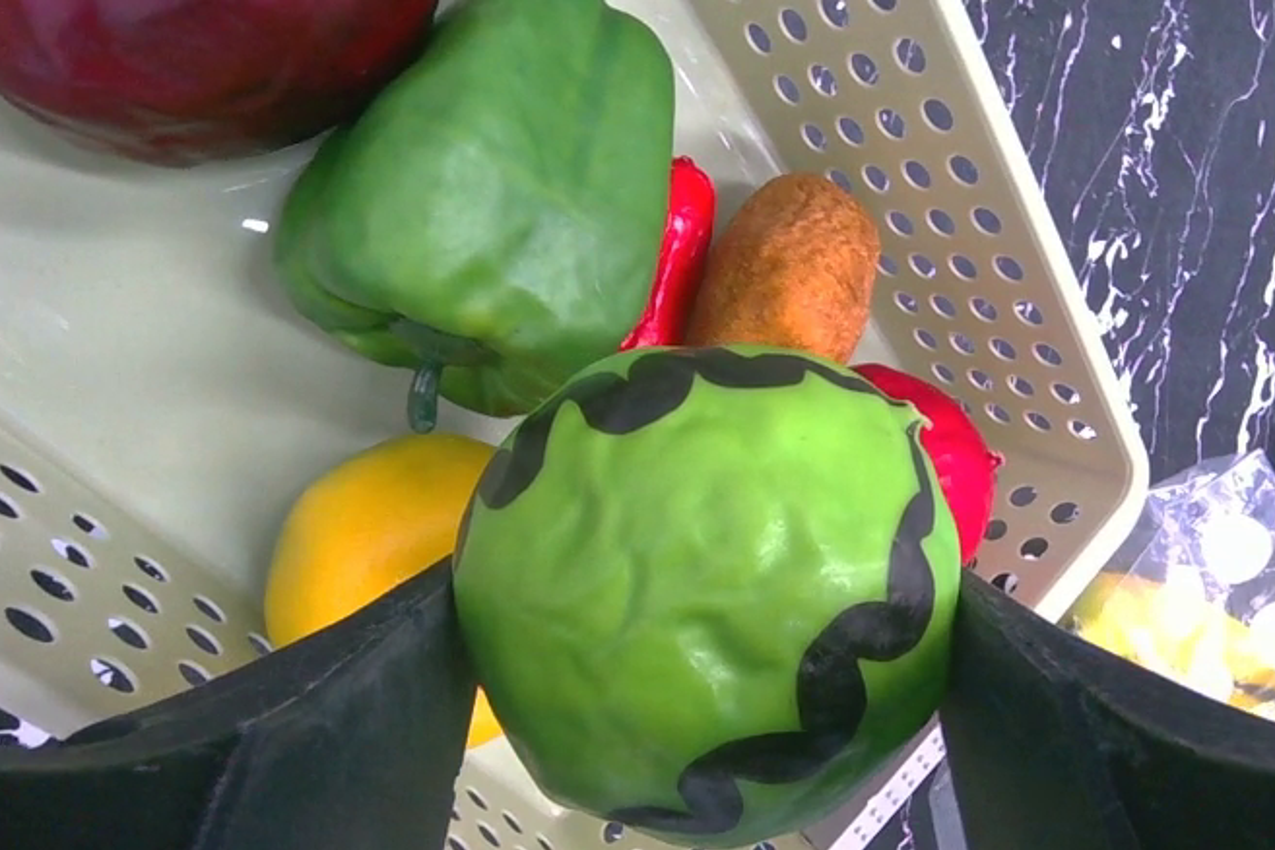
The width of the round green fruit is 3 in.
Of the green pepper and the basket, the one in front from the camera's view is the green pepper.
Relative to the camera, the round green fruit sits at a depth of 4 in.
